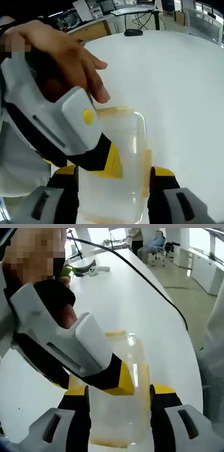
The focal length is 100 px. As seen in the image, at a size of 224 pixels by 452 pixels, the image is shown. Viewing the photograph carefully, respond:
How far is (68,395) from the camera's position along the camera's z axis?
0.079 m

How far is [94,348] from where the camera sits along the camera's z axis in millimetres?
51

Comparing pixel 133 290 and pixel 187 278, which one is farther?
pixel 187 278

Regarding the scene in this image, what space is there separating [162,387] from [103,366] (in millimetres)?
69

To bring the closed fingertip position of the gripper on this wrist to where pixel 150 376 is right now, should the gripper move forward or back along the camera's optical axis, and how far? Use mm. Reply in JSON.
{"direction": "forward", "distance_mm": 55}

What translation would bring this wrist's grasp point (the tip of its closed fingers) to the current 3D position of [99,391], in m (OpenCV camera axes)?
(-0.033, 0.057, 0.063)

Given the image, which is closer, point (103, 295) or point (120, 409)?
point (120, 409)

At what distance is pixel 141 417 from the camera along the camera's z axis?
14.1cm

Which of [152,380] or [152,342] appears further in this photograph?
[152,342]

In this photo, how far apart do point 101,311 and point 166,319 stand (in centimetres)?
19.7

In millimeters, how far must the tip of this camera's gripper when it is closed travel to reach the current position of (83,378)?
65

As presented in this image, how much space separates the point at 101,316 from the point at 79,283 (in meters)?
0.370

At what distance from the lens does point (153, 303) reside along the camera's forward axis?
0.908 feet

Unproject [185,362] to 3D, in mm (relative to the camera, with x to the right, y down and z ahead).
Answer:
(161, 49, 171)

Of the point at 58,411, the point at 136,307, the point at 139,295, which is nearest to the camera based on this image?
the point at 58,411

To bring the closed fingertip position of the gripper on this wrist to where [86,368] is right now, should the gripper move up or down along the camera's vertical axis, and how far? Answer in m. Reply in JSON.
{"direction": "up", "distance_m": 0.033}

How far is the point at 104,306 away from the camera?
12.47 inches

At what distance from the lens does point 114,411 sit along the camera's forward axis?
160 mm

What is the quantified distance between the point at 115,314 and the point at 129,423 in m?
0.280

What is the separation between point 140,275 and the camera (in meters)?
0.391

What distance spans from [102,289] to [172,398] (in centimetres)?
43.0

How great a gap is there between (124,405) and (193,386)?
0.154 meters

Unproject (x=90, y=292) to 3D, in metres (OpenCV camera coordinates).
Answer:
(-0.096, -0.210, 0.394)

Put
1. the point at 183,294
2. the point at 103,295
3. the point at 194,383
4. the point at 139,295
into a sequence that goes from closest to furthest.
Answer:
the point at 194,383
the point at 139,295
the point at 103,295
the point at 183,294

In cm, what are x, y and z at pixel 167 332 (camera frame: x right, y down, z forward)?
(13.6, -1.8, 21.7)

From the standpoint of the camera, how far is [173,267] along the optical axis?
6.531ft

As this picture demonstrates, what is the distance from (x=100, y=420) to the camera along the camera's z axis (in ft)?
0.505
